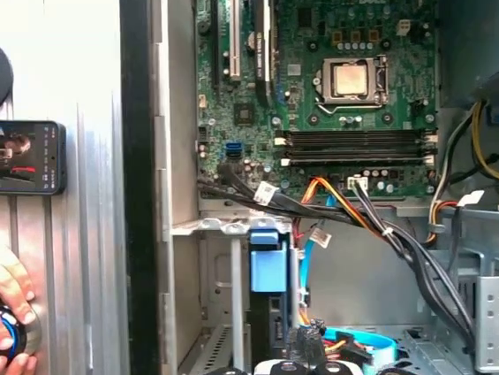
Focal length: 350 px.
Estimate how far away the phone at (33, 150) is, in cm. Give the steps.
Actual size ≈ 7.8 cm
Endpoints: (33, 121), (33, 195)
Apparent size = 195 − 121 = 74 px
Distance = focal length × actual size / apparent size = 350 × 7.8 / 74 = 36.9 cm
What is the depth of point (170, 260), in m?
0.214
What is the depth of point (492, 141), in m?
0.366
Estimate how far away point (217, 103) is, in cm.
35.9
